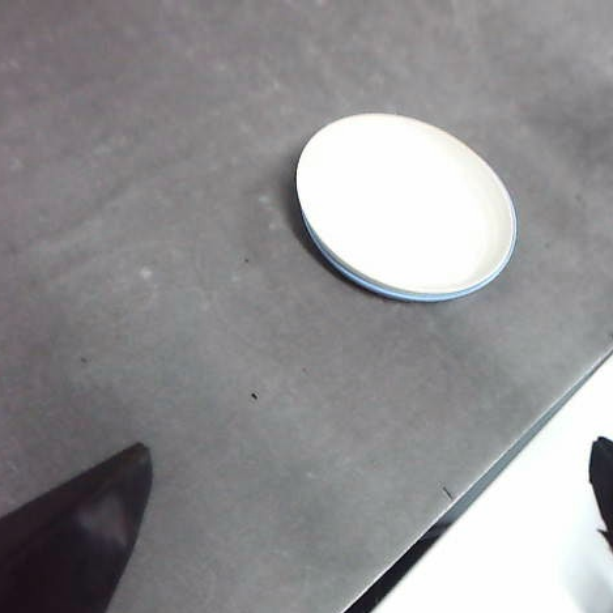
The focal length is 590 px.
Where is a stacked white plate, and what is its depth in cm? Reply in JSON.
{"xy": [403, 201], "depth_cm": 55.5}
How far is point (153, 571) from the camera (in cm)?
37.2
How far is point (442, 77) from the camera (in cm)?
67.3
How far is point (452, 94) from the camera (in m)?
0.663
